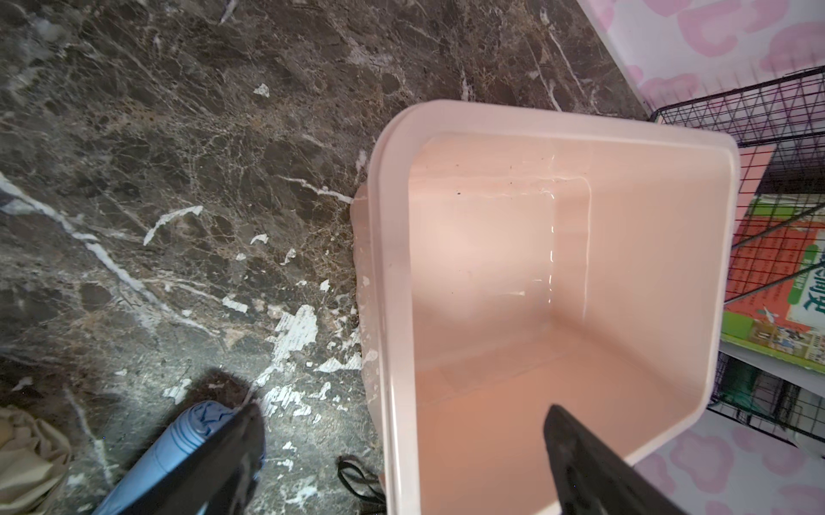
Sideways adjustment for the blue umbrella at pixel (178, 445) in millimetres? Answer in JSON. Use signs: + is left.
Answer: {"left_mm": 142}
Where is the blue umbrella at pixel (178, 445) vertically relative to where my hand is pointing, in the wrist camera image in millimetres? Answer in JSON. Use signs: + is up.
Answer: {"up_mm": -95}
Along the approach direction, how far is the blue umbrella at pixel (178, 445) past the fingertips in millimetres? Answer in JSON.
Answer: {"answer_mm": 50}
